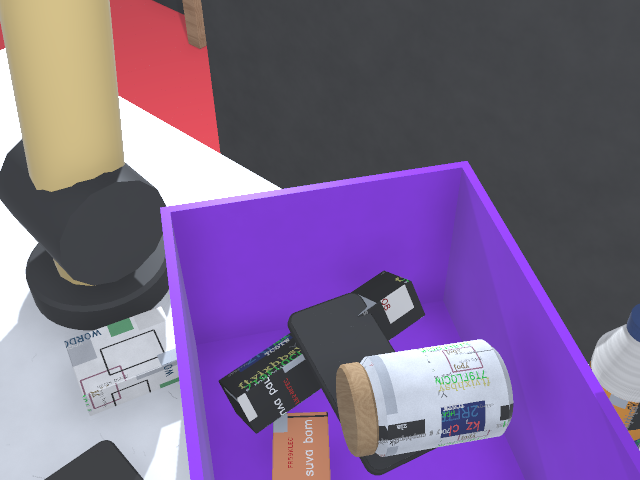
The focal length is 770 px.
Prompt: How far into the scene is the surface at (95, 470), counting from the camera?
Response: 0.629 m.

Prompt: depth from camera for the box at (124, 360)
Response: 0.683 m.

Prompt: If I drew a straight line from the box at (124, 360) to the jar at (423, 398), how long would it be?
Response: 0.291 m.

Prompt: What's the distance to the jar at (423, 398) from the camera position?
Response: 0.522 m.

